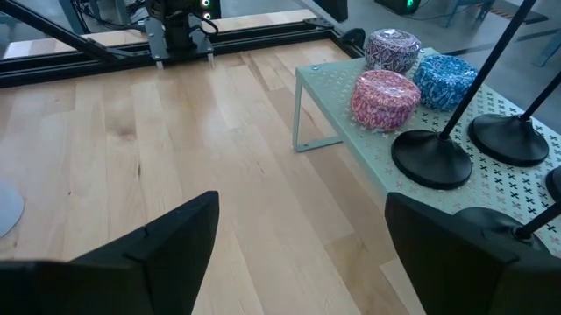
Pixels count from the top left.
Operator: Distance of point column 267, row 275 from camera < 200 mm?
Robot: no
Operator: How far away does point column 543, row 229 sit from the point where this was shot?
Robot: Estimated at 216 mm.
Operator: Point column 379, row 256 is how far from the camera?
Robot: 338 mm or so.
Operator: Does the camera see point column 295, row 106 at a greater distance than point column 364, row 276?
Robot: yes
Operator: dist point column 543, row 229 to point column 420, row 225?
Robot: About 212 mm.
Operator: what depth is point column 389, row 157 at
Robot: It's about 260 mm away.
Operator: Compute the norm of the vector from point column 267, row 275 to point column 364, row 276.
Robot: 109 mm
